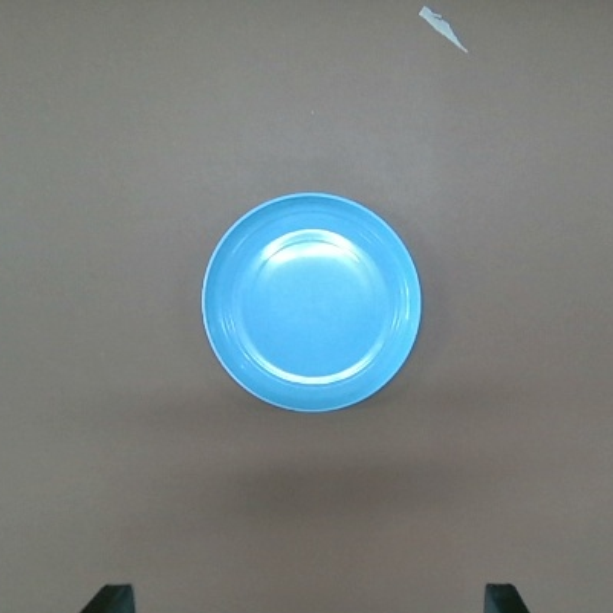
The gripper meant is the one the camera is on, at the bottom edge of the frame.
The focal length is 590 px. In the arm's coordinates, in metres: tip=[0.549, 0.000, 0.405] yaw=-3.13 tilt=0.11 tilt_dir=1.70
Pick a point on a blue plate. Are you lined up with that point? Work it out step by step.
Blue plate: pixel (311, 297)
Where the gripper would land: (332, 354)
Gap right in the image ≈ -0.017 m
Gap up in the image ≈ 0.054 m
Image right, in the arm's axes = (cos(yaw), sin(yaw)) = (cos(-3.13), sin(-3.13)) = (-1.000, -0.012)
Image up, in the arm's axes = (-sin(yaw), cos(yaw)) = (0.012, -1.000)
Move = gap right * image right + gap up * image up = -0.017 * (-1.000, -0.012) + 0.054 * (0.012, -1.000) = (0.018, -0.054) m
Goal = tip + move = (0.549, 0.000) + (0.018, -0.054) = (0.567, -0.054) m
Distance to move = sqrt(0.018^2 + (-0.054)^2) = 0.057 m
Lined up (within 0.02 m)? 0.057 >= 0.02, so no
